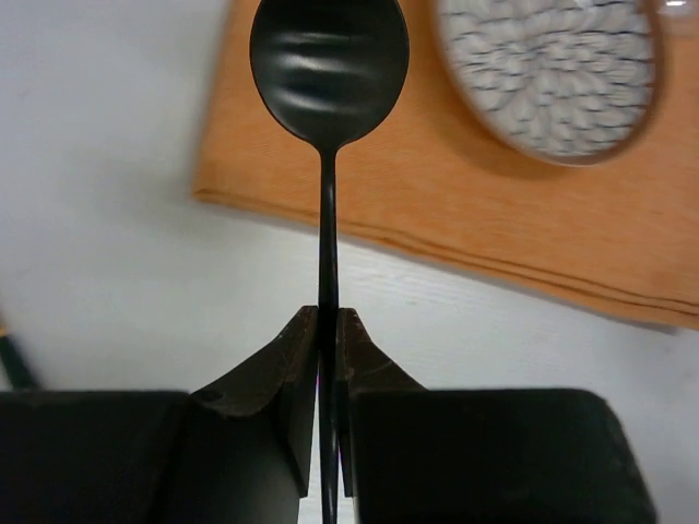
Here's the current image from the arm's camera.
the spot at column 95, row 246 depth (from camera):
24.9 cm.
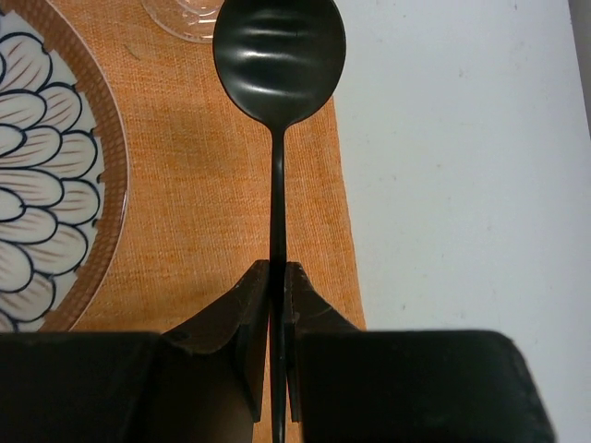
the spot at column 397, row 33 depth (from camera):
28.7 cm.
